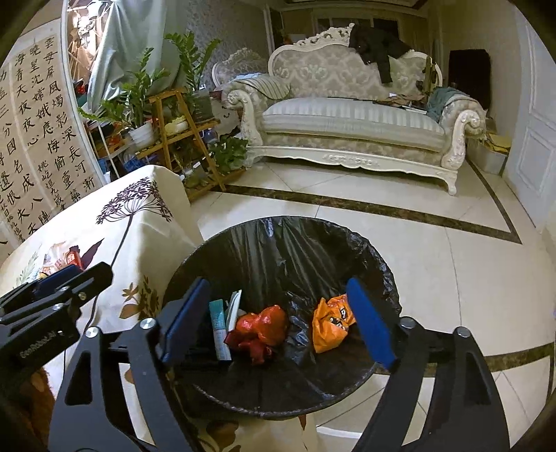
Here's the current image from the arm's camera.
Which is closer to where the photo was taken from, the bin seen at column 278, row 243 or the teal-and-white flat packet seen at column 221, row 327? teal-and-white flat packet
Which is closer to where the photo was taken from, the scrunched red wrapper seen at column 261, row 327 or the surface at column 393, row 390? surface at column 393, row 390
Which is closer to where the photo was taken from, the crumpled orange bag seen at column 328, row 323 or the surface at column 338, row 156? crumpled orange bag seen at column 328, row 323
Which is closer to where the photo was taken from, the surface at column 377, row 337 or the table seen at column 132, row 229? surface at column 377, row 337
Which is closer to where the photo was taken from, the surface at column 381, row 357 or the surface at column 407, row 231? surface at column 381, row 357
